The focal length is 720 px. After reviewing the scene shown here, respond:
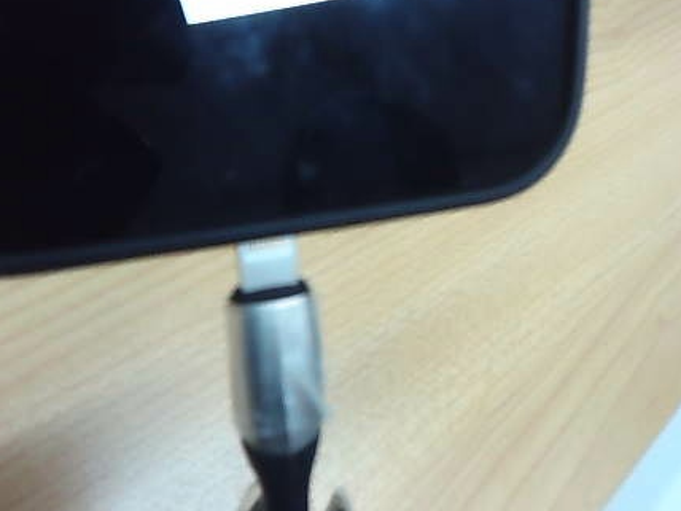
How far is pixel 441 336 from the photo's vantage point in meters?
0.202

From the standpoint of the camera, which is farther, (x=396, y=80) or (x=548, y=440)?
(x=548, y=440)

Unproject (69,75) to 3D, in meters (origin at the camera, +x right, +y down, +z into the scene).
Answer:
(-0.024, -0.016, 0.064)

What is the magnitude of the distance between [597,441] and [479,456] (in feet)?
0.178

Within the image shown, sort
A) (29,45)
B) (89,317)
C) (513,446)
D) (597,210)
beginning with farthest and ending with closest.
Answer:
(597,210) > (513,446) > (89,317) > (29,45)

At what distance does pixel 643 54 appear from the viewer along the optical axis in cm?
30.8

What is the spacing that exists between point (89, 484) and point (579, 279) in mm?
170

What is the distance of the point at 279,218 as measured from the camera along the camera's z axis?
7.5 centimetres

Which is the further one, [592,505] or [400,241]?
[592,505]

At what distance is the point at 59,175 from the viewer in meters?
0.066

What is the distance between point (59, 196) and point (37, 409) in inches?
3.30

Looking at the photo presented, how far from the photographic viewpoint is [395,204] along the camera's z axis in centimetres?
7.9

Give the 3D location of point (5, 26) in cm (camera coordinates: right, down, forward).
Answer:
(-2.8, -1.9, 6.2)

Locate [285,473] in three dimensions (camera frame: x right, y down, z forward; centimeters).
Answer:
(-0.6, 2.5, 8.4)

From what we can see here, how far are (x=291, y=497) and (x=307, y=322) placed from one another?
0.067ft

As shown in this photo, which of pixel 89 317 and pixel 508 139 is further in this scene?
pixel 89 317

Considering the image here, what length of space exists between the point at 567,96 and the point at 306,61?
0.033 m

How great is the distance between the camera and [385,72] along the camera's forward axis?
0.075 meters

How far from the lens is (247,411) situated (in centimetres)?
8.4

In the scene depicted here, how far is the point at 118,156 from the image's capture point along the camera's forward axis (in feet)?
0.222

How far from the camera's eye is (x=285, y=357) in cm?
8.3

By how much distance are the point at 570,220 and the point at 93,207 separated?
0.209 metres

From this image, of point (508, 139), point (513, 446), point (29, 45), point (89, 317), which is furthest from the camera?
point (513, 446)
